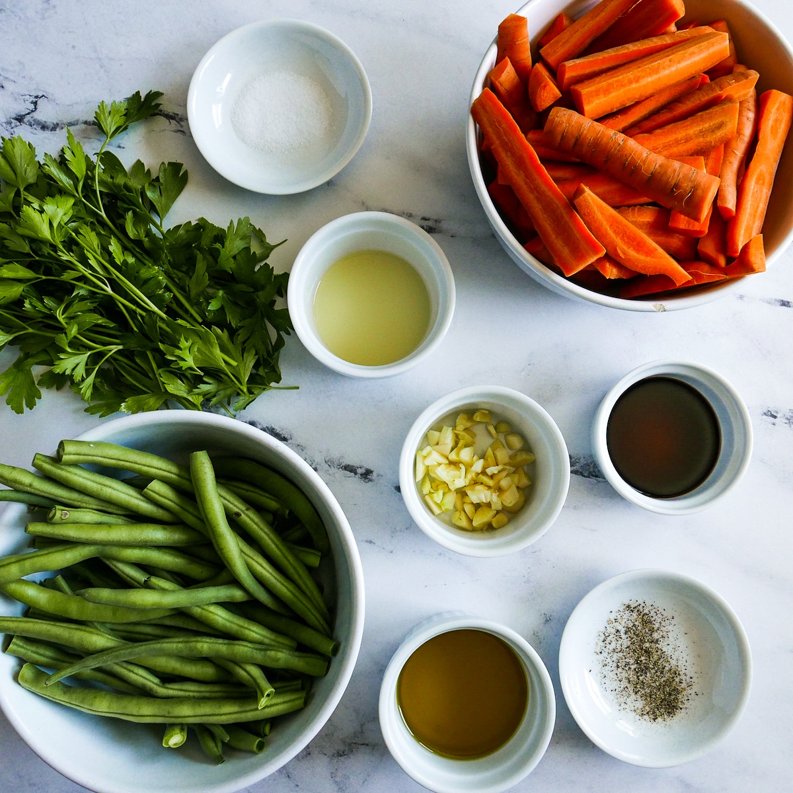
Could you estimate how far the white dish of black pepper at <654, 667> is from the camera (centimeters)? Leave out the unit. 37.4
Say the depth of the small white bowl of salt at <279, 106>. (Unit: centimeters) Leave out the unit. 37.2
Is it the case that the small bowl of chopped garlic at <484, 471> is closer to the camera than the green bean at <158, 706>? no
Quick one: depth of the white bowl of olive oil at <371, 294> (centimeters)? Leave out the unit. 37.5
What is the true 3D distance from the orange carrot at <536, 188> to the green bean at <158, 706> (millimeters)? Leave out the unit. 237
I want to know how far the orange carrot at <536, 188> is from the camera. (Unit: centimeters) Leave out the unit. 33.0
